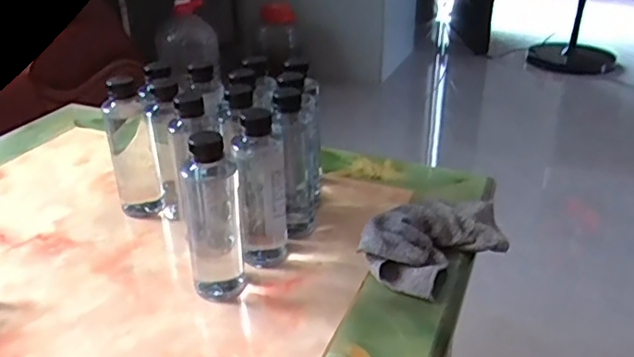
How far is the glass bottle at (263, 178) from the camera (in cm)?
63.0
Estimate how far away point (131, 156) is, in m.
0.687
